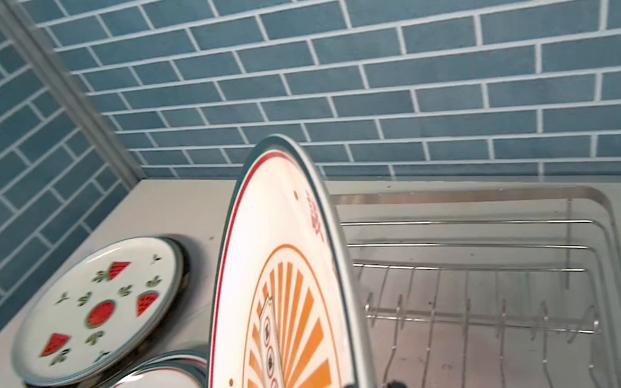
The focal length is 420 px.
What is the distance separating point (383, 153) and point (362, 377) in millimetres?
566

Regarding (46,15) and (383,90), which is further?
(46,15)

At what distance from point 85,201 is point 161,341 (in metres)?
0.412

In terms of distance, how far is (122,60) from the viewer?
2.400 feet

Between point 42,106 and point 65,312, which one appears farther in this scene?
point 42,106

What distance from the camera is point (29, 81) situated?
0.782 metres

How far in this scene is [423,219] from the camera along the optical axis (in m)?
0.543

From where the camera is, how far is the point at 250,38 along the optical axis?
0.591 meters

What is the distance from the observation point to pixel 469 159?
573mm

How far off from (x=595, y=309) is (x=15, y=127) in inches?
34.60

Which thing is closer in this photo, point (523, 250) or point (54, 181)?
point (523, 250)

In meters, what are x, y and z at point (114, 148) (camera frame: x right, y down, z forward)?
(-0.380, -0.087, 0.889)

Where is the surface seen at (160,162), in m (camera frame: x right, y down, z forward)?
(-0.291, -0.061, 0.887)

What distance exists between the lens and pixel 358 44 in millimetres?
525

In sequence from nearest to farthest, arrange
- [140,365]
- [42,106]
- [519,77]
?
1. [519,77]
2. [140,365]
3. [42,106]

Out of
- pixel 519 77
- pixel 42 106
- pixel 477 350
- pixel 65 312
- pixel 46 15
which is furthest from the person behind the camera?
pixel 42 106

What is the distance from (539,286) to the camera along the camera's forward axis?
416mm

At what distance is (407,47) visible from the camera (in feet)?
1.639

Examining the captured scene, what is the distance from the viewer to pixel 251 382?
0.198 meters

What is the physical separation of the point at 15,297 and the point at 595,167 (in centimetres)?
91.7

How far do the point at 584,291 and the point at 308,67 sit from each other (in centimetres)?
42.3

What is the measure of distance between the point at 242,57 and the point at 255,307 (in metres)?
0.487

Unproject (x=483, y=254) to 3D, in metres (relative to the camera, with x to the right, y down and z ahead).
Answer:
(0.205, 0.066, 0.470)
